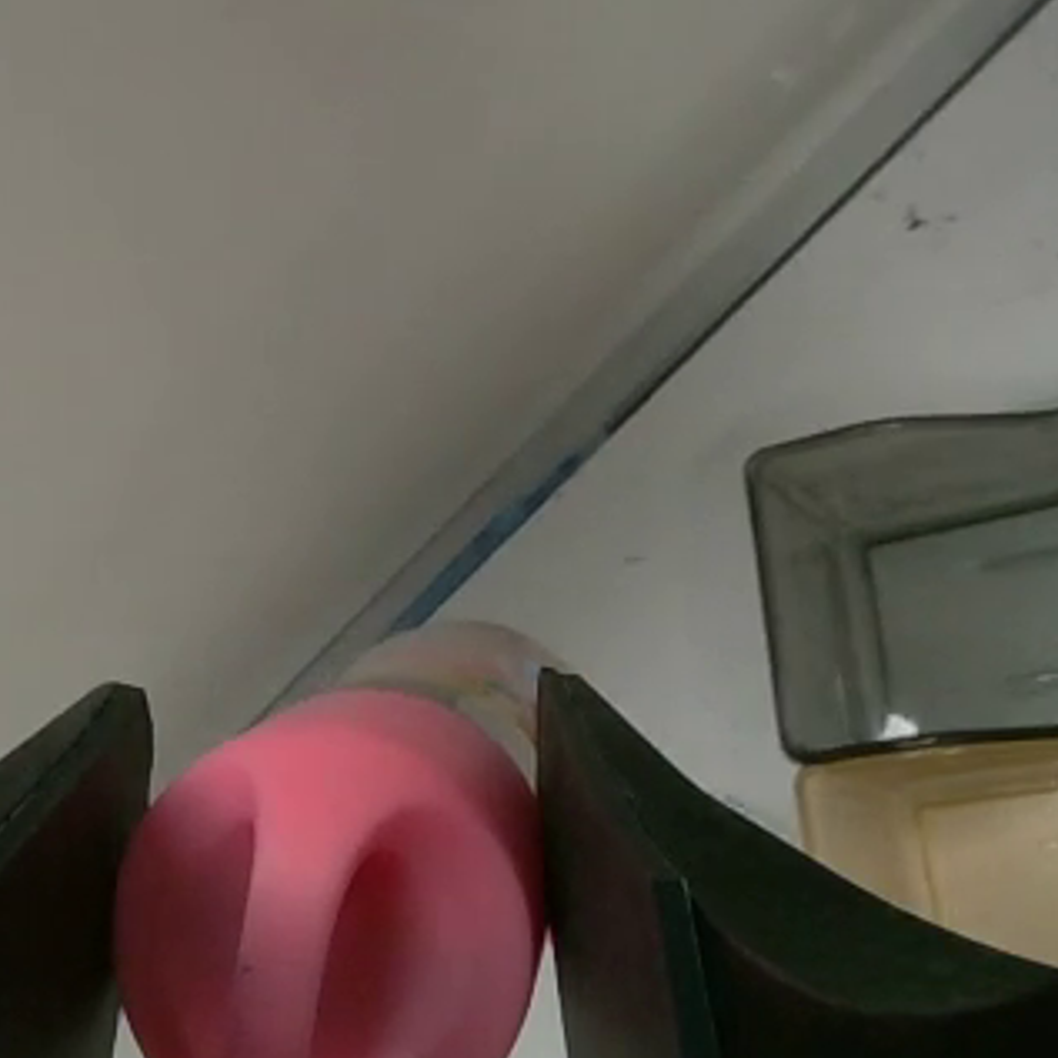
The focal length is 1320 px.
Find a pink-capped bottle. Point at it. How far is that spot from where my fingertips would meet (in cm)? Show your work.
Where the fingertips would meet: at (344, 707), depth ≈ 14.9 cm
Pink-capped bottle: at (328, 892), depth ≈ 11.4 cm
Ahead = object depth − fingertip depth = 11.4 − 14.9 = -3.5 cm
Right of the fingertips ≈ 0.0 cm
Down from the fingertips ≈ 1.2 cm
Straight-line distance = √(ahead² + right² + down²) = √((-3.5)² + 0.0² + 1.2²) = 3.7 cm
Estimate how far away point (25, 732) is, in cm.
43.9
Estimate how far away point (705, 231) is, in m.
0.429
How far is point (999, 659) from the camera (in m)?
0.350
